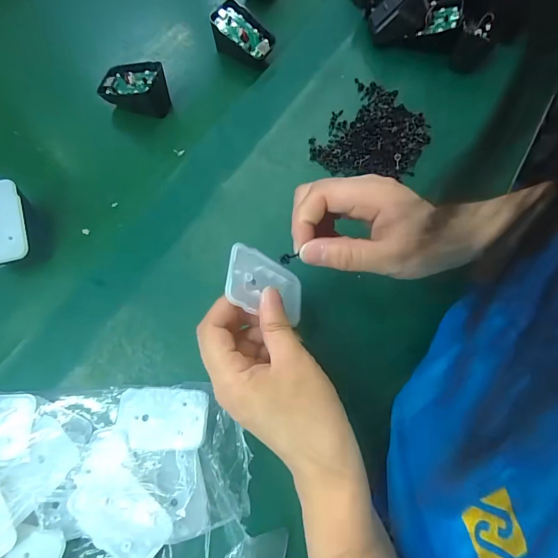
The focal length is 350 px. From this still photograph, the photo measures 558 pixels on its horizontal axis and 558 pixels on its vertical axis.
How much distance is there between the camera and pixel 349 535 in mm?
177

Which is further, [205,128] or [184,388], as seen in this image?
[205,128]

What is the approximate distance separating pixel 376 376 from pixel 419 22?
15.84 inches

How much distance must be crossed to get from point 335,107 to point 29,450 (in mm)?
416

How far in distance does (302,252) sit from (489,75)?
1.283 ft

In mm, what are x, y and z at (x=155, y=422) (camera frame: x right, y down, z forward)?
(-94, 109, 266)

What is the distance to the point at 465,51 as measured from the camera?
0.404 m

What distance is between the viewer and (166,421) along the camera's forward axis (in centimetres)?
26.6

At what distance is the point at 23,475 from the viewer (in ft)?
0.776

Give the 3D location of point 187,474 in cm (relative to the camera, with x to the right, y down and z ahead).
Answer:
(-6.5, 13.8, 24.9)

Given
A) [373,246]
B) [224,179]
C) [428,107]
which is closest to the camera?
[373,246]

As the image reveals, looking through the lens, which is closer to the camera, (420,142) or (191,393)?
(191,393)

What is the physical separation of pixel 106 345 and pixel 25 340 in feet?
0.209

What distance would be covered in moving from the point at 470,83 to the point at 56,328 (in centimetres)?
52.5

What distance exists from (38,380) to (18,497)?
0.262 ft

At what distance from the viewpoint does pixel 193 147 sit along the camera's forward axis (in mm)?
364

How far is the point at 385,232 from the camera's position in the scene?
21.5 centimetres

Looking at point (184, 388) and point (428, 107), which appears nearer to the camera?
point (184, 388)

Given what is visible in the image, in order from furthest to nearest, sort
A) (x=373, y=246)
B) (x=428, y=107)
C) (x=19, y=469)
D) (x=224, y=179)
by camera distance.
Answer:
(x=428, y=107) → (x=224, y=179) → (x=19, y=469) → (x=373, y=246)

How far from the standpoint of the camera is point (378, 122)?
0.377 metres

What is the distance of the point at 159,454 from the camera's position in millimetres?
255

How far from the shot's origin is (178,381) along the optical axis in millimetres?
279

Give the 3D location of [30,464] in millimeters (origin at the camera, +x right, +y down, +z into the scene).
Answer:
(-170, 127, 241)
